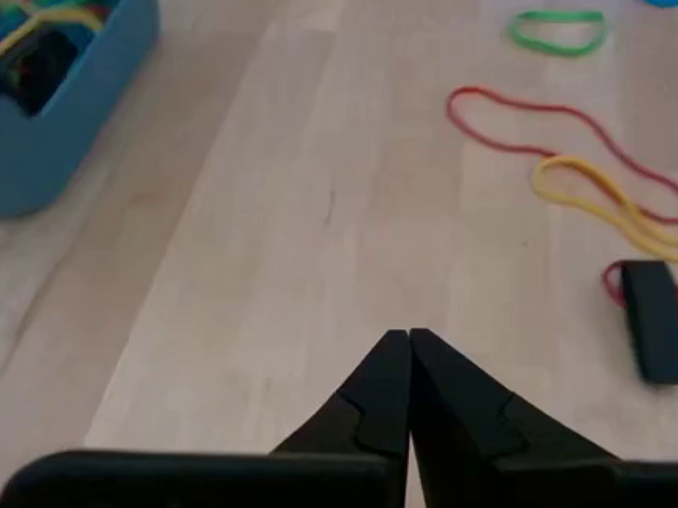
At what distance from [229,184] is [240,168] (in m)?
0.01

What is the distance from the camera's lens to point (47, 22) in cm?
28.4

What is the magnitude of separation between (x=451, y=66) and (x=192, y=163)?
17.9cm

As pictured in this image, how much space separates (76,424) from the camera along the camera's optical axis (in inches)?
8.16

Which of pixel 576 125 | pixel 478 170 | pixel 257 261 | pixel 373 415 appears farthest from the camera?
pixel 576 125

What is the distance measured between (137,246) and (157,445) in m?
0.10

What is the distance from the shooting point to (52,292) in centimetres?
23.9

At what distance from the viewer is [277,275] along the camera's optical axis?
0.810 feet

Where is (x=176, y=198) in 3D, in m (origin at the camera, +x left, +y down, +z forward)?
(0.087, -0.030, 0.270)

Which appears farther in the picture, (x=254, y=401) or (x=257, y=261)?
(x=257, y=261)

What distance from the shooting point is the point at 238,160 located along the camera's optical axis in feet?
0.93

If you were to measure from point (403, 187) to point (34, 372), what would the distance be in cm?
19.9

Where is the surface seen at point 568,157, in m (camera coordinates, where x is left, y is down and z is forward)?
(-0.131, -0.055, 0.287)

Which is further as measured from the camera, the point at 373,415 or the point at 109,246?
the point at 109,246

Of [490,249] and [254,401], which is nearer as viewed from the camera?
[254,401]

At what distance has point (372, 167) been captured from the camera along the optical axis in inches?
11.20

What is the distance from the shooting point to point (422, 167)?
0.936ft

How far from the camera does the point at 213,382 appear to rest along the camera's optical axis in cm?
21.8

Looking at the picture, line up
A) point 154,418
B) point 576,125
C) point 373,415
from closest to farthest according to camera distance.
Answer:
1. point 373,415
2. point 154,418
3. point 576,125

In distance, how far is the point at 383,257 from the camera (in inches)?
9.99

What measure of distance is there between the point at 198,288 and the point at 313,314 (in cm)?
5.7

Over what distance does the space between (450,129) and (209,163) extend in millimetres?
142

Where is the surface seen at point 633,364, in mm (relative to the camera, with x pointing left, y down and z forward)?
(-135, 51, 227)
